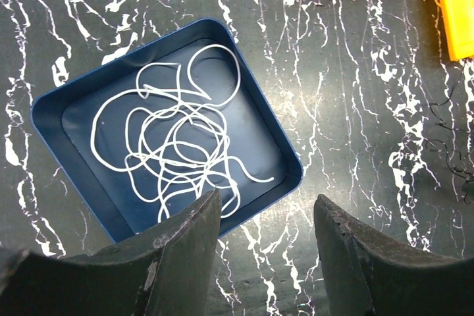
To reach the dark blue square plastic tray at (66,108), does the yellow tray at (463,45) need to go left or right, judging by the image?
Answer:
left
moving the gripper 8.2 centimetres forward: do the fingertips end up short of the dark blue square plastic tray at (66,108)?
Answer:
Yes.
